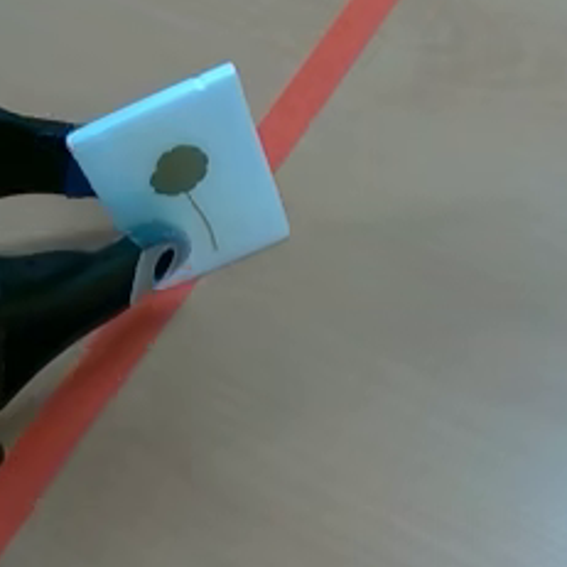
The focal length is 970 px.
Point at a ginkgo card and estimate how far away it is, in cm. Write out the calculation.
Location: (177, 160)
Endpoints: (108, 214), (262, 149)
Span in the image = √((262 - 108)² + (214 - 149)²) = 167 px
Actual span ≈ 5.6 cm
Depth = focal length · actual span / span in the image = 970 · 5.6 / 167 = 32.5 cm
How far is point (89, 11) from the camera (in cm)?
45.5
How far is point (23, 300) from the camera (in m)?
0.271
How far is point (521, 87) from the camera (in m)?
0.409
